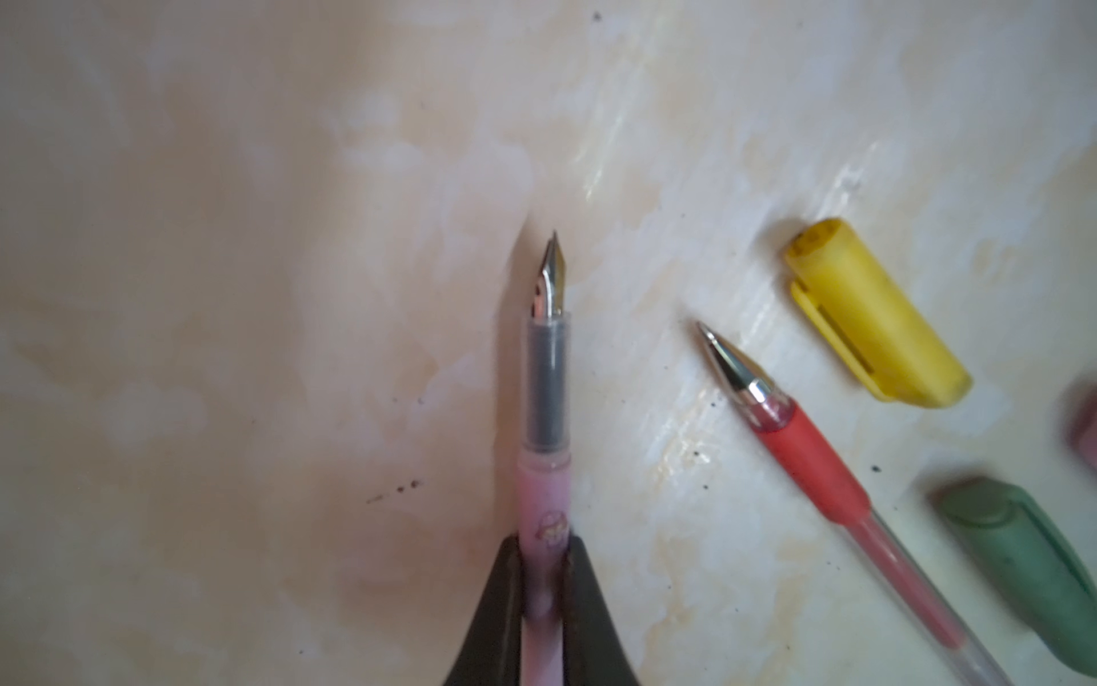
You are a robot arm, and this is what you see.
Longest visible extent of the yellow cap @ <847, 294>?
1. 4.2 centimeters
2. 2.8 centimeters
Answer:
1.
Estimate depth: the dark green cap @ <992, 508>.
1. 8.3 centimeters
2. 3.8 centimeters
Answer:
1.
